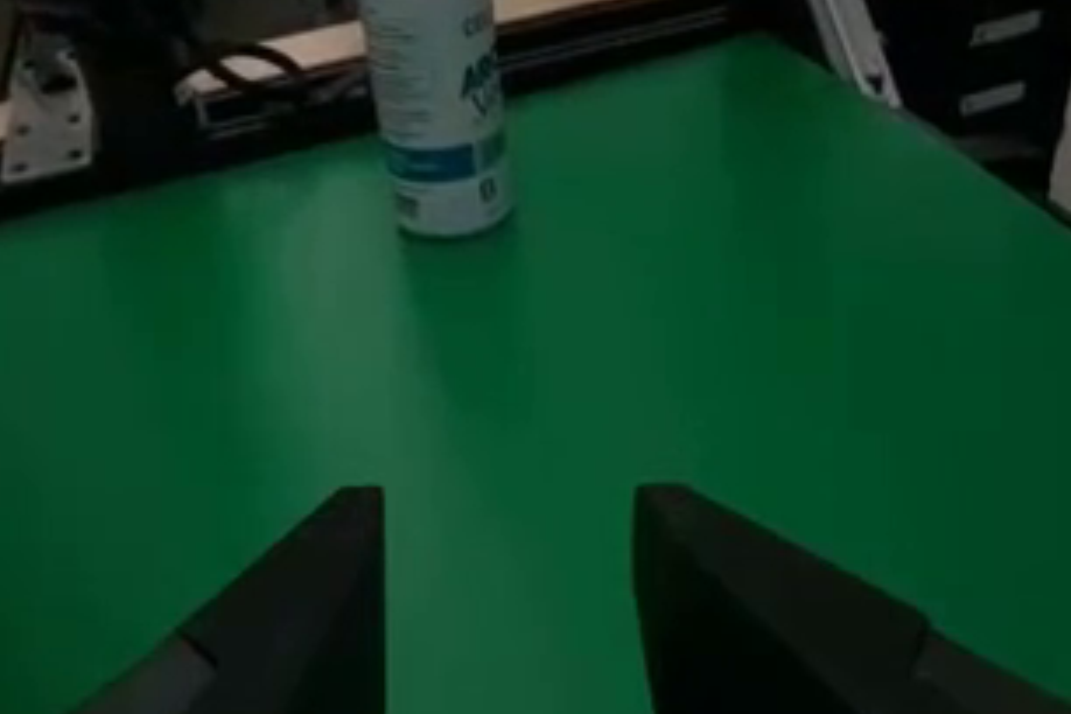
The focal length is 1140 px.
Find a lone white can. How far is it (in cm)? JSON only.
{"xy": [428, 54], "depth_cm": 47.6}
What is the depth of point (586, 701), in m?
0.313
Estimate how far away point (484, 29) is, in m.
0.482
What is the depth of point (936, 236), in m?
0.467
